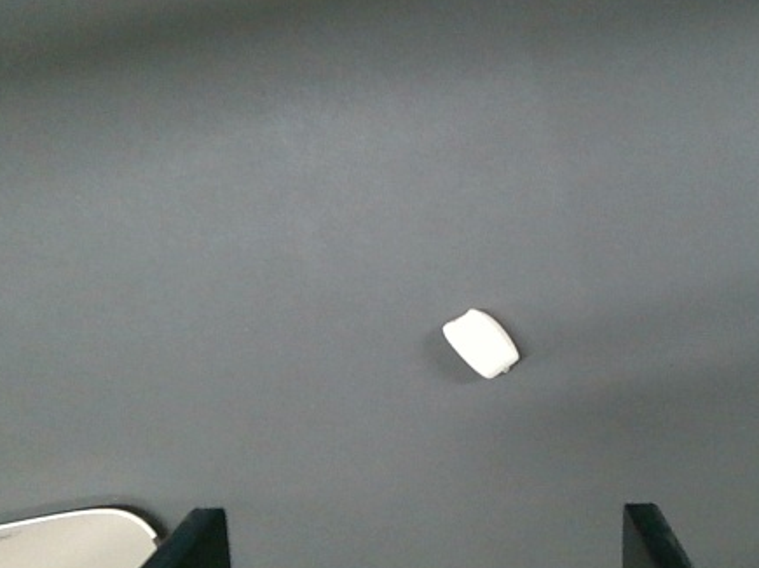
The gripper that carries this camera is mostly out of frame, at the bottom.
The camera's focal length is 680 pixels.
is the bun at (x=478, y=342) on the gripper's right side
Yes.
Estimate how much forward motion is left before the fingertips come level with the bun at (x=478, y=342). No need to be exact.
~39cm.
